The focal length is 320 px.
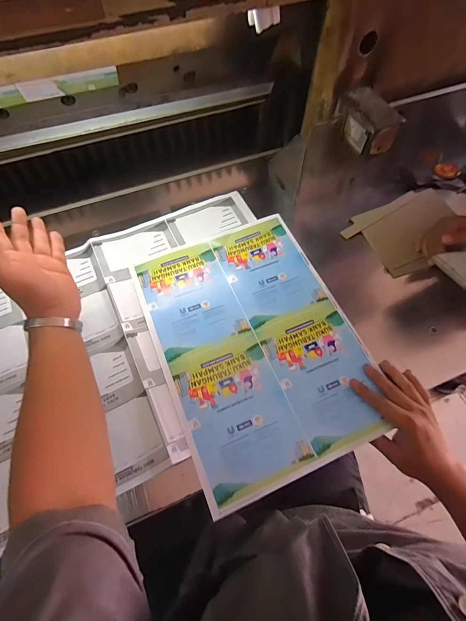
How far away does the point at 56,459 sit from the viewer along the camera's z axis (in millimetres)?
316

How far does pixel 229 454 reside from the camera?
0.454 meters

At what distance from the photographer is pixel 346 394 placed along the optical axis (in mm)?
494

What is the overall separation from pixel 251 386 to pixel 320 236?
40.5 cm

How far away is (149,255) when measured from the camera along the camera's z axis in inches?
24.32

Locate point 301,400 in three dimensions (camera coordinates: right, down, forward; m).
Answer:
(0.106, 0.139, 0.491)

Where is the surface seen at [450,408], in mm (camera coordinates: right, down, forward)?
(827, 372, 1211)

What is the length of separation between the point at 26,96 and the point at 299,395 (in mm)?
584

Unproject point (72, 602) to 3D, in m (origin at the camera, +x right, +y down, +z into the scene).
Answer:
(-0.108, 0.196, 0.214)

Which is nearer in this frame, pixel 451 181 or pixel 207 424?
pixel 207 424

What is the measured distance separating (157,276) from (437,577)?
52.9 centimetres

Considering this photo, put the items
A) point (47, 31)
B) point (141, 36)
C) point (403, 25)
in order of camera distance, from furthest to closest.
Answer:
point (403, 25), point (141, 36), point (47, 31)

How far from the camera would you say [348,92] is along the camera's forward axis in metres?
0.540

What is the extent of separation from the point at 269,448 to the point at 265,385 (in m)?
0.090

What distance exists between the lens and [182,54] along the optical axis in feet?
1.553

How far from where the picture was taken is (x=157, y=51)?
45.0 centimetres

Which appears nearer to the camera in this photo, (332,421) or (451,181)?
(332,421)

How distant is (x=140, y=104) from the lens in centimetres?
55.4

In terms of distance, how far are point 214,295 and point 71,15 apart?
0.397m

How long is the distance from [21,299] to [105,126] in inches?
14.86

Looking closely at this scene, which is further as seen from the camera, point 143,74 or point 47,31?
point 143,74

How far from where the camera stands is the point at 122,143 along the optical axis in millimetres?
726

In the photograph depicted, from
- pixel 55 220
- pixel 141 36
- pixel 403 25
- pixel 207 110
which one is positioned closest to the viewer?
pixel 141 36
